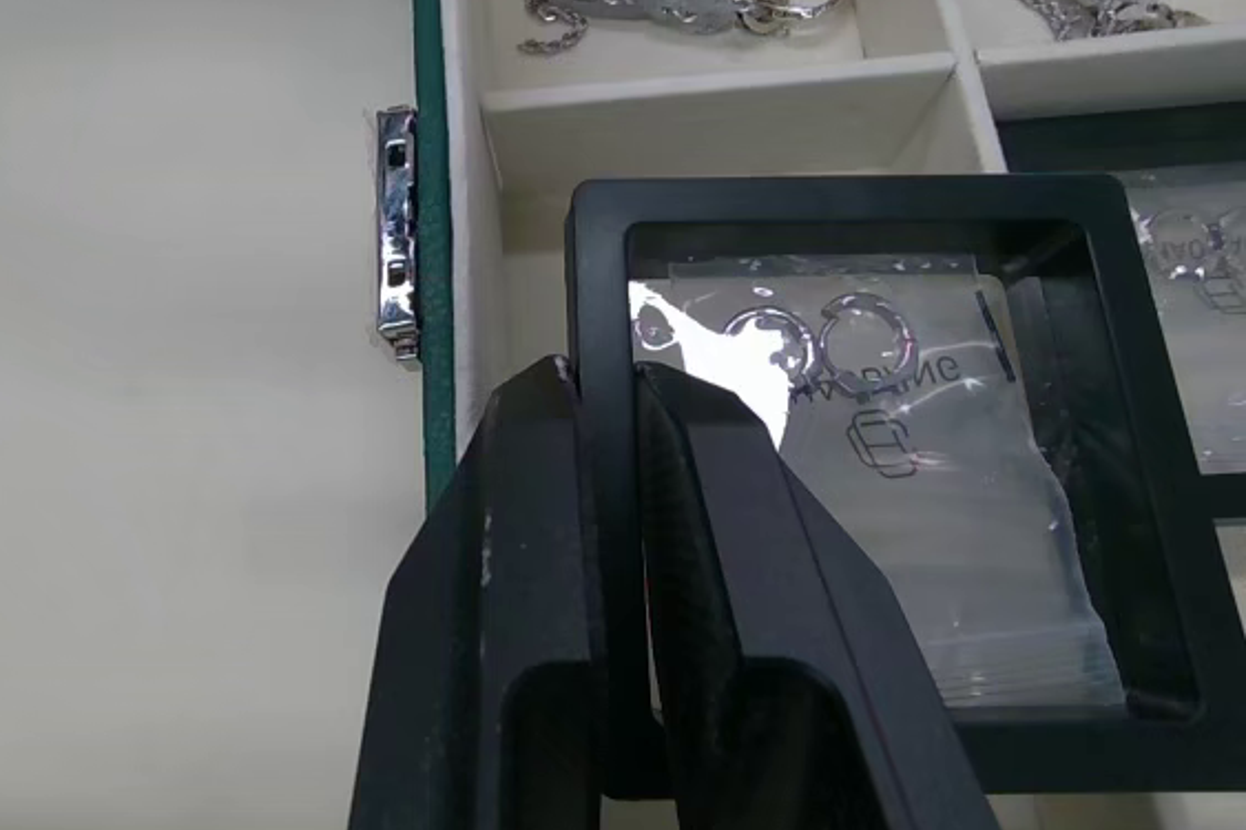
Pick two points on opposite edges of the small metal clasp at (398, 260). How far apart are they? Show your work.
Physical span ≈ 3.5 cm
Opposite edges: (398, 107), (398, 357)
Span in the image = 357 − 107 = 250 px
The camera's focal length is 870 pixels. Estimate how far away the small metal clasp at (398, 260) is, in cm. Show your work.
Distance from the camera = focal length × physical span ÷ span in the image = 870 × 3.5 ÷ 250 = 12.2 cm
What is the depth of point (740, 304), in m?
0.110
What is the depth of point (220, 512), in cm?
16.2
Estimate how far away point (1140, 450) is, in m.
0.094
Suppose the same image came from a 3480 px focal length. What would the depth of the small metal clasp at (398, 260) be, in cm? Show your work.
Distance from the camera = focal length × physical span ÷ span in the image = 3480 × 3.5 ÷ 250 = 48.7 cm
